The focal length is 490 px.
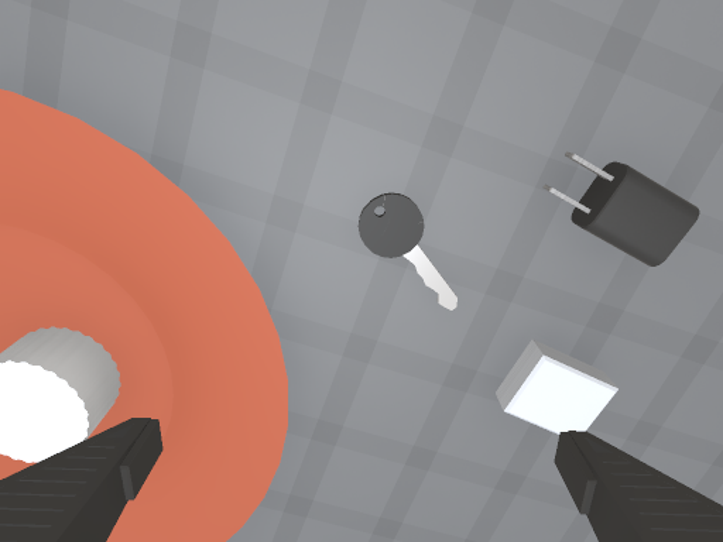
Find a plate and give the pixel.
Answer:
(146,311)

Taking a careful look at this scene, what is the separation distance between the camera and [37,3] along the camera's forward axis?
155mm

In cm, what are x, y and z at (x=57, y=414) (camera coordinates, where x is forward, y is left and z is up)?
(17.4, 10.9, -5.1)

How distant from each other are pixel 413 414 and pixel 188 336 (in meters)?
0.099

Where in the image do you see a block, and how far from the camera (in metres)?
(554, 390), 0.190 metres

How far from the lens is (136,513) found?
0.218m

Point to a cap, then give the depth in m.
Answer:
[52, 393], 0.171 m

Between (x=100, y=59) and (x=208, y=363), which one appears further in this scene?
(x=208, y=363)

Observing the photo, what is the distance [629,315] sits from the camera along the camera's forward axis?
0.196m

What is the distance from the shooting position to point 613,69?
16.4cm

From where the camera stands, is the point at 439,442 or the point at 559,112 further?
the point at 439,442

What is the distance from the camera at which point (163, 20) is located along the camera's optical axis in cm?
15.7

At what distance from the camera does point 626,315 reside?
0.196 m

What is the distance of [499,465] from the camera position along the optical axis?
222 mm

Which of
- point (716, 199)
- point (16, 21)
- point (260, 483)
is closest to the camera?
point (16, 21)

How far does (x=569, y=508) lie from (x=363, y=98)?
0.685ft

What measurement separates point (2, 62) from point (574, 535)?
30.8cm

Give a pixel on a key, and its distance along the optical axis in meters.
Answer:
(401,239), 0.180 meters

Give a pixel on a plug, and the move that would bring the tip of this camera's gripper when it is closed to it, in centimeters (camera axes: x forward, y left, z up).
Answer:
(631, 212), offset (3.8, -9.1, 6.3)

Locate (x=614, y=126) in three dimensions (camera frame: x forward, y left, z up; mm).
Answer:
(170, -88, 51)

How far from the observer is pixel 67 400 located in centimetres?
17.2

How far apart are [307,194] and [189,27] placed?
0.214ft
